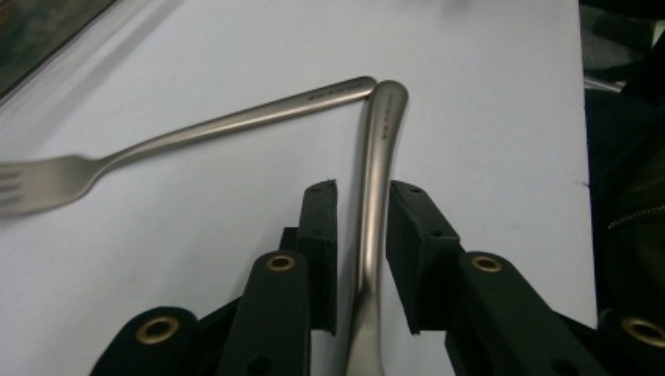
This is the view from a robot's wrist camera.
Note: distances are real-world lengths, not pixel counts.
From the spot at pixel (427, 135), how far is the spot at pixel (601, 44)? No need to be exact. 127 centimetres.
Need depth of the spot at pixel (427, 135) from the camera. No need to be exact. 16 centimetres.
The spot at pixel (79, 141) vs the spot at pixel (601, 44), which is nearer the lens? The spot at pixel (79, 141).
